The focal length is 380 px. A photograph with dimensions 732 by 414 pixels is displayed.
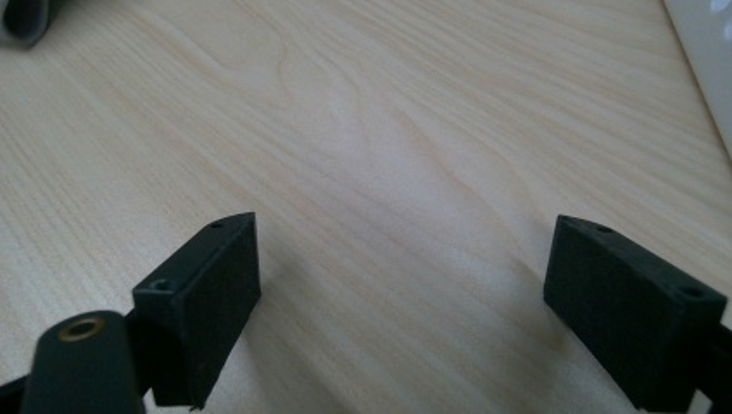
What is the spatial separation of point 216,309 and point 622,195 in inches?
4.79

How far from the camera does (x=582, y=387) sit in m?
0.093

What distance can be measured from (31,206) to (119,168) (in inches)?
1.06

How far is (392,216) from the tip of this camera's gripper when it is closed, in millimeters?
4

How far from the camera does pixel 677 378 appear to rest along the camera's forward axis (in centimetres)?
6.0

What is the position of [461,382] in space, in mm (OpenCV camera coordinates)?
(24, 44, 93)

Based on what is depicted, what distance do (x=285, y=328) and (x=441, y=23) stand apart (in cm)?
13.7

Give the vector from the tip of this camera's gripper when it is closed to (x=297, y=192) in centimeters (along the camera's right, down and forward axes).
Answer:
(-3.0, -1.1, 0.6)

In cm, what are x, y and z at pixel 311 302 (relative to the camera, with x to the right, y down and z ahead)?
(-1.5, 2.6, 10.2)

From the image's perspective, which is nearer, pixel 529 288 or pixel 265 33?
pixel 529 288

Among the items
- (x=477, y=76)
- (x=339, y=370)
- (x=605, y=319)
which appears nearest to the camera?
(x=605, y=319)

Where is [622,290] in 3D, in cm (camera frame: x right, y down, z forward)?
(4.6, 1.5, 6.7)

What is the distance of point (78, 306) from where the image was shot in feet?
0.328

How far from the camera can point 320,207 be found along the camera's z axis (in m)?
0.116

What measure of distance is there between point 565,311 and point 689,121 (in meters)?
0.098

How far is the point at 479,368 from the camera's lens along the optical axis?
9.5cm

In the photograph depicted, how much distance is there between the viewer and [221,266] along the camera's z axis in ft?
0.231

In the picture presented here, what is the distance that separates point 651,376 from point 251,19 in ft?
0.577

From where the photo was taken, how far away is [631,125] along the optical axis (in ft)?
0.432

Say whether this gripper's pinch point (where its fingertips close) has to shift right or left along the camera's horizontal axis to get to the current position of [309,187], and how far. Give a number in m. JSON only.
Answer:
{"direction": "left", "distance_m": 0.026}

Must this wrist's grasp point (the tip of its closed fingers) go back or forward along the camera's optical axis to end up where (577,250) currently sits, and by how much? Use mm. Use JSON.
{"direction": "back", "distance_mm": 34}

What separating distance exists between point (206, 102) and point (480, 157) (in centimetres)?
10.0

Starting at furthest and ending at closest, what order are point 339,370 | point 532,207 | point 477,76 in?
point 477,76, point 532,207, point 339,370

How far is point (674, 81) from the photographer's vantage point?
141 millimetres

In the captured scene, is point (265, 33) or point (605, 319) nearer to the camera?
point (605, 319)

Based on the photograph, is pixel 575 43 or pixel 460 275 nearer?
pixel 460 275

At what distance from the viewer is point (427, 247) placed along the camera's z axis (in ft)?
0.361
